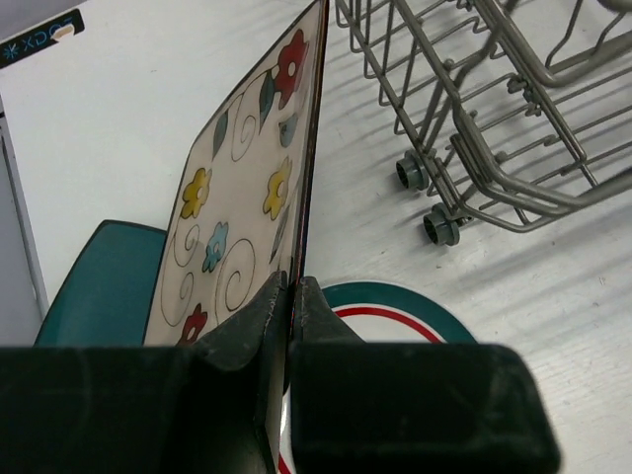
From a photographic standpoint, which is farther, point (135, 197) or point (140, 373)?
point (135, 197)

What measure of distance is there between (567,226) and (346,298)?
0.193 metres

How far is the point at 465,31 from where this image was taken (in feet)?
1.169

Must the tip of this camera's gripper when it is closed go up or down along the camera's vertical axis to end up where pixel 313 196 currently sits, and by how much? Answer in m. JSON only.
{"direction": "up", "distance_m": 0.057}

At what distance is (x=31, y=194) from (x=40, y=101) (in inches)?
4.22

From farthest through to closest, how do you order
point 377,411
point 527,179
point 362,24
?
1. point 362,24
2. point 527,179
3. point 377,411

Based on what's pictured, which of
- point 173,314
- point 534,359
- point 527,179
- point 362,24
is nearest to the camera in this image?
point 173,314

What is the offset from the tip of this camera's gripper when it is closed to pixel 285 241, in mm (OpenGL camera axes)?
(-4, 16, -15)

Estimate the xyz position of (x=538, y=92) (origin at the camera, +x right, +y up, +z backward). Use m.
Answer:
(0.185, 0.119, -0.307)

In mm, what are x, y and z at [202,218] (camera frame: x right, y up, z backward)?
(-74, 15, -271)

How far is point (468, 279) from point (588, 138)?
0.162 m

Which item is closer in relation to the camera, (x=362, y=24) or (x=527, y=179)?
(x=527, y=179)

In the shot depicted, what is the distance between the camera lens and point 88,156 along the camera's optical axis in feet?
1.292

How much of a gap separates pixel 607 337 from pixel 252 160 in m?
0.299

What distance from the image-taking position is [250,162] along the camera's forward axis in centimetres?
22.5

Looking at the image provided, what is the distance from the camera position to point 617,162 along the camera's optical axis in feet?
1.064

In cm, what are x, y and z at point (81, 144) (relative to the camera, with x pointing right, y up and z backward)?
(-23.5, 10.0, -39.8)

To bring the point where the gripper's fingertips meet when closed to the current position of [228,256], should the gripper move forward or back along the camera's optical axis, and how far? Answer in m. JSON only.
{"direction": "forward", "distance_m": 0.071}

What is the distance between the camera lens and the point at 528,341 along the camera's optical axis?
0.993 ft

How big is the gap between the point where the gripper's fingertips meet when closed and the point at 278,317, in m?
0.043

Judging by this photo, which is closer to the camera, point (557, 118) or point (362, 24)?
point (557, 118)

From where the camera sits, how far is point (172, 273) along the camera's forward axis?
0.297 meters

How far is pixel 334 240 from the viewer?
0.341 meters

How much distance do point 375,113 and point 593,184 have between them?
7.64 inches

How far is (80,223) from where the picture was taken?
0.378 m

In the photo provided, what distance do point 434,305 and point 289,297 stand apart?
0.198 meters

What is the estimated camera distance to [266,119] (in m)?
0.219
